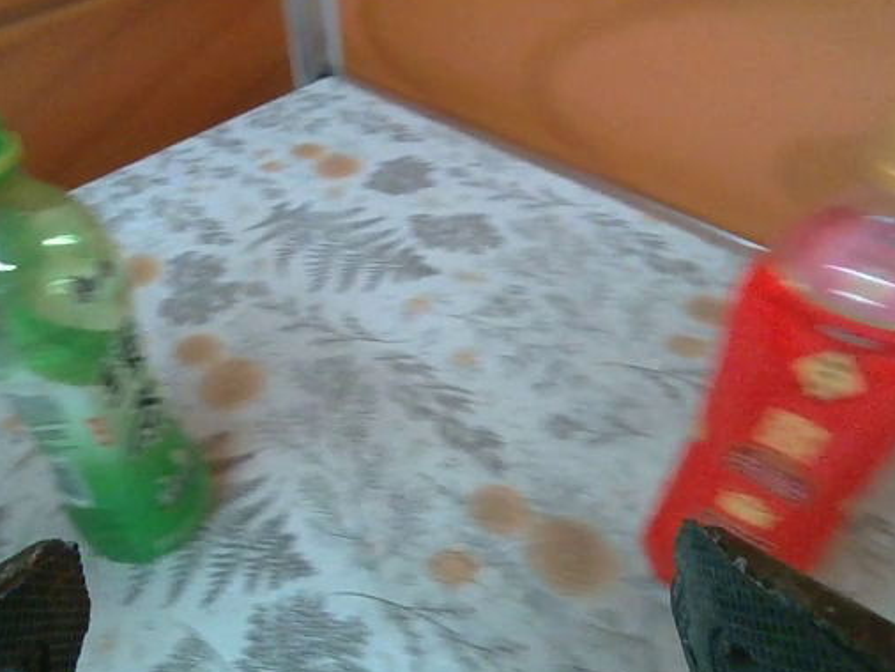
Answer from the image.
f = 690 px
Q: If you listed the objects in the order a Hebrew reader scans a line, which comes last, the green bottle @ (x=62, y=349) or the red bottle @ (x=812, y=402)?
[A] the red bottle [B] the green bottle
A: B
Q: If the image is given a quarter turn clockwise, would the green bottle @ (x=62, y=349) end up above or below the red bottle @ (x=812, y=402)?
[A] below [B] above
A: B
